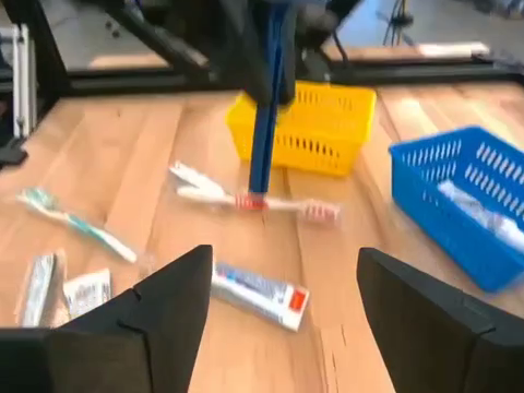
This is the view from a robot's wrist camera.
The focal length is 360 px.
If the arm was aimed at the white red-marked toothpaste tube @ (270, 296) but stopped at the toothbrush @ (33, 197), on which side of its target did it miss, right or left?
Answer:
left
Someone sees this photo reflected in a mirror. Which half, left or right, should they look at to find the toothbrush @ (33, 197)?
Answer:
right
